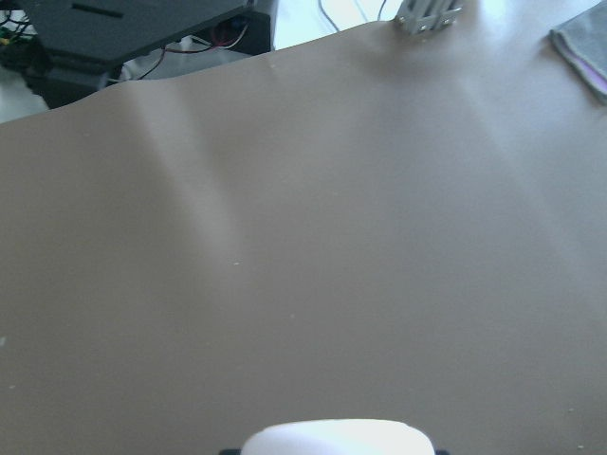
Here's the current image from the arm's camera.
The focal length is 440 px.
Operator: The spot at 325,302 is how far from the camera? Tell me briefly.
Robot: Depth: 15.5 inches.
Operator: What's the z-distance of the spot at 349,412 from the camera? Answer in a sentence.
Robot: It's 14.3 inches away.
Operator: Checking: how far is the spot at 342,433 from my camera right now? Answer in a sentence.
Robot: The spot at 342,433 sits about 4.9 inches away.
Operator: Is the spot at 74,180 more distant from the camera than 8.6 inches? Yes or no?
Robot: yes
Operator: Work out how far the spot at 72,136 is from the camera's viewpoint. Tell me briefly.
Robot: Estimated at 16.4 inches.
